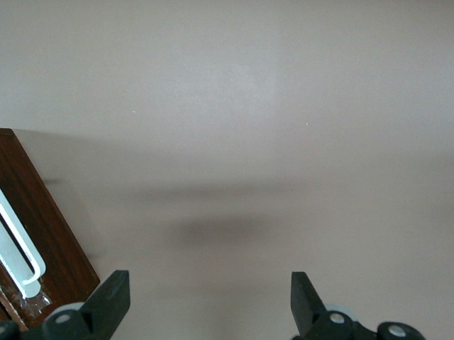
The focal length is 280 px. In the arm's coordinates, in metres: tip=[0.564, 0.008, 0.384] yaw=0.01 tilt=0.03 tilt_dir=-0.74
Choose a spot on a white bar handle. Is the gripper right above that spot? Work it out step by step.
White bar handle: at (18, 251)
Where the gripper would land: (217, 163)
Gap right in the image ≈ -0.291 m
Gap up in the image ≈ -0.101 m
Image right, in the arm's axes = (cos(yaw), sin(yaw)) = (cos(0.01), sin(0.01)) = (1.000, 0.010)
Image up, in the arm's axes = (-sin(yaw), cos(yaw)) = (-0.010, 1.000)
Move = gap right × image right + gap up × image up = -0.291 × (1.000, 0.010) + (-0.101) × (-0.010, 1.000) = (-0.290, -0.104) m
Goal = tip + move = (0.564, 0.008) + (-0.290, -0.104) = (0.274, -0.096) m
Distance to move = √((-0.290)² + (-0.104)²) = 0.308 m
Lined up (within 0.02 m)? 0.308 ≥ 0.02, so no
